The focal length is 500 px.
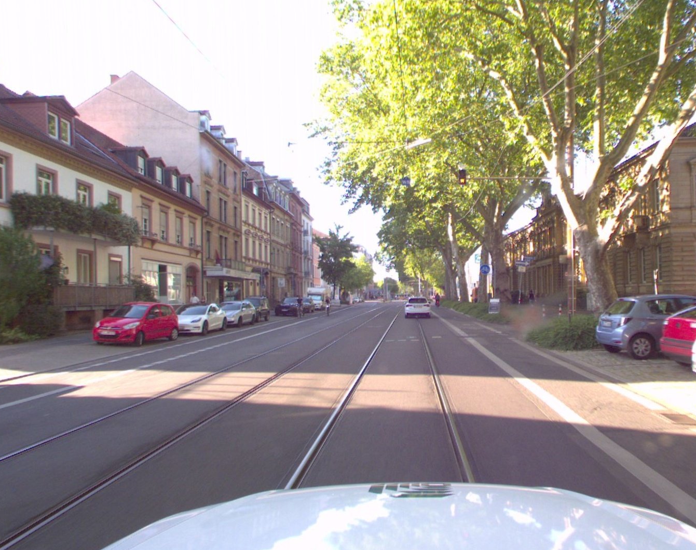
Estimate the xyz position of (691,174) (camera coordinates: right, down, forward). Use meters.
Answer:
(20.39, -5.88, 27.92)

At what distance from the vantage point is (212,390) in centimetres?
855

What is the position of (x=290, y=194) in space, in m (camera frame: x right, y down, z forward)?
(-7.69, -11.17, 73.79)

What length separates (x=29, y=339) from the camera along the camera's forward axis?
20034 millimetres

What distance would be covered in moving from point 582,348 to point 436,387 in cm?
735

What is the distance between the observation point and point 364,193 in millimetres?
37039

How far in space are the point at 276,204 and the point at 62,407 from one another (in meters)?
57.4

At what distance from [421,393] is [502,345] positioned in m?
7.73

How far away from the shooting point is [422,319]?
96.9 ft

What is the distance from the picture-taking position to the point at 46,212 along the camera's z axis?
866 inches

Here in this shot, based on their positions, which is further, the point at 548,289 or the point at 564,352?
the point at 548,289

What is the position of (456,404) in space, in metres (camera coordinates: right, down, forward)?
(1.54, 1.79, 6.84)

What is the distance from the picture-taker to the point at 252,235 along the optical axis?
180 ft

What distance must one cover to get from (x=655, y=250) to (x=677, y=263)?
263cm

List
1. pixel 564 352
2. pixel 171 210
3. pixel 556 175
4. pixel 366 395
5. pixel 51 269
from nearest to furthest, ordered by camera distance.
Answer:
pixel 366 395 < pixel 564 352 < pixel 556 175 < pixel 51 269 < pixel 171 210

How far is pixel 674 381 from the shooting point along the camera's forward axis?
8.10 m

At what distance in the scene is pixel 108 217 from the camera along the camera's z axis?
25448 mm

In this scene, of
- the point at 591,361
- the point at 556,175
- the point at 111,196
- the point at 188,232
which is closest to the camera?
the point at 591,361

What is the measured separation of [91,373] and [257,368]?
13.3 feet

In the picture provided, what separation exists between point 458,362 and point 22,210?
19.4m

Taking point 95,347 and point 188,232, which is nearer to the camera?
point 95,347

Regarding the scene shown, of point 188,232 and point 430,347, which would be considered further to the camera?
point 188,232

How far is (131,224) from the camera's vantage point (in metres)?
27.2
